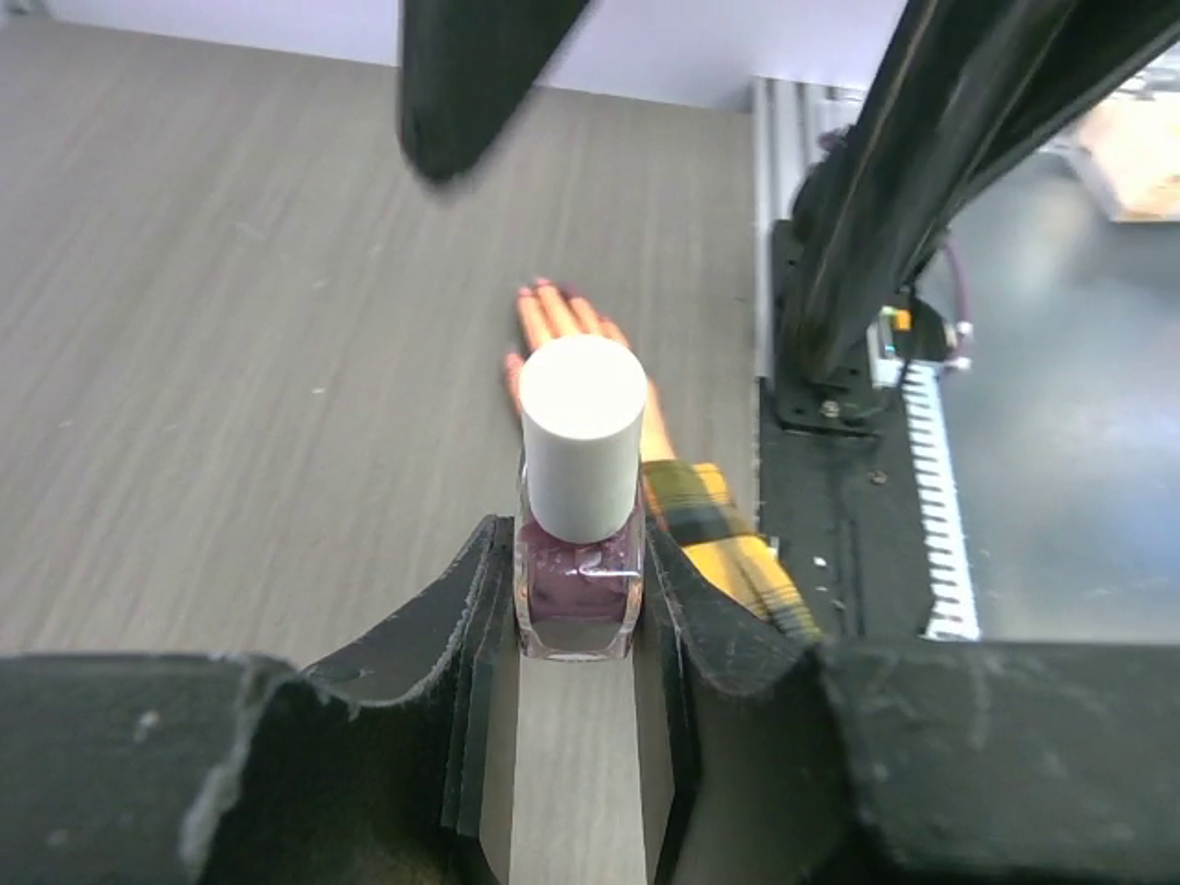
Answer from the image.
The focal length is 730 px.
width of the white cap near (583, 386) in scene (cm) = 1.4
